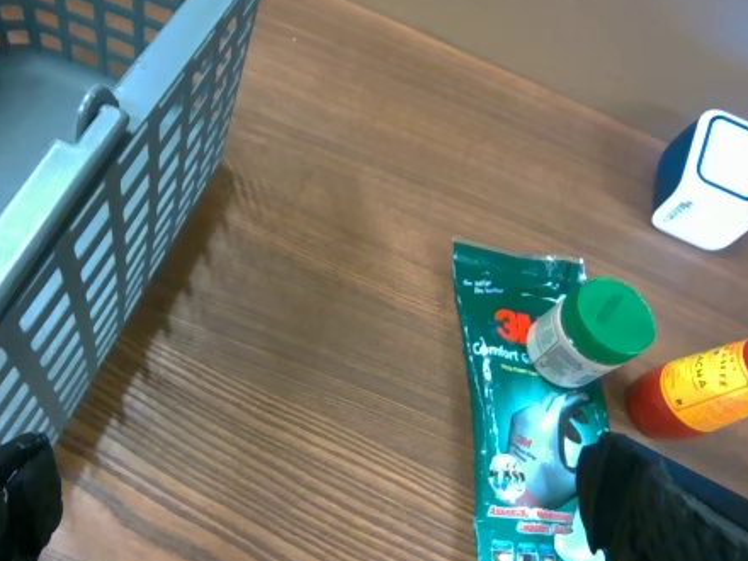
Please report the left/right offset of the bottle seen at 716,386 from the gripper. 290 millimetres right
gripper pushed 100 millimetres where it points... still short of the bottle seen at 716,386? Yes or no? Yes
How far are you from the packet? Measure from the fingertips. 404 millimetres
